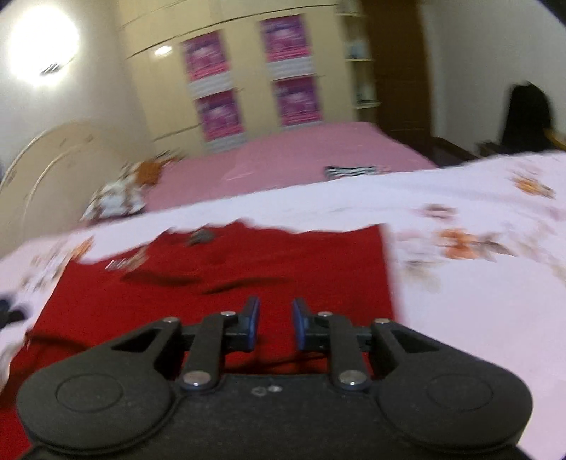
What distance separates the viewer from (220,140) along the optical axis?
2398 millimetres

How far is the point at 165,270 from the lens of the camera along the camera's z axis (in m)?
0.276

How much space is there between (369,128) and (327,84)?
873 millimetres

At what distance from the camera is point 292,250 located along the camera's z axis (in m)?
0.263

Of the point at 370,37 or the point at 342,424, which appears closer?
the point at 342,424

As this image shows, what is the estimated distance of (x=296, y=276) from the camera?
0.204 meters

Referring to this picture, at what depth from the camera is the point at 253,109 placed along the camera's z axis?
87.77 inches

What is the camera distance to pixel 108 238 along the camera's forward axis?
1.399ft

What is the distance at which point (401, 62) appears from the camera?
2.206 metres

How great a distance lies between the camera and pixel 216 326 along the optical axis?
0.087 m

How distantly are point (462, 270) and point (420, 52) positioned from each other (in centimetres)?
325.3

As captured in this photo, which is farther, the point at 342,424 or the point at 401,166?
the point at 401,166

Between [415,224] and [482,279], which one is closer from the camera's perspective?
[482,279]

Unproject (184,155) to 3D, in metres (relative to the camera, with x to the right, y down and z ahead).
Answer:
(-0.932, -0.877, 2.457)

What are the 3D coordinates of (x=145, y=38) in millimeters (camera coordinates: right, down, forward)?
(-1251, -1946, 1715)

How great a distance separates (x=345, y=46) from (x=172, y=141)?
75.31 inches

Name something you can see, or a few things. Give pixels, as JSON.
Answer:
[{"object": "striped cloth", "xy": [353, 171]}]

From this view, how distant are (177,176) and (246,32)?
4.805ft
